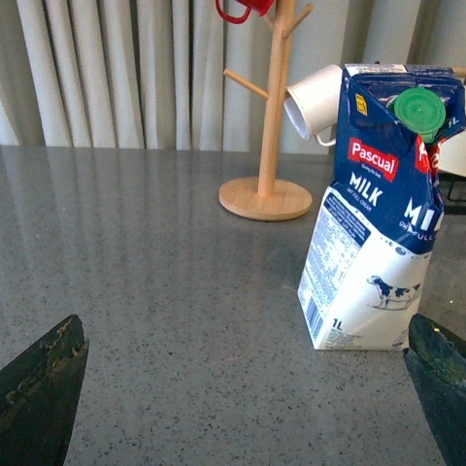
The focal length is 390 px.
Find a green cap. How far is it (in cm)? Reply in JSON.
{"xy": [419, 107], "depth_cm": 22.0}
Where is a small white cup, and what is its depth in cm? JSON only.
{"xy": [462, 150], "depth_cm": 46.3}
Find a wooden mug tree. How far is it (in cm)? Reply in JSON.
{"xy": [266, 198], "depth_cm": 52.5}
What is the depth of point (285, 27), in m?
0.419
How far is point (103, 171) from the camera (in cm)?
63.5
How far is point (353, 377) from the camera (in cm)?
27.6
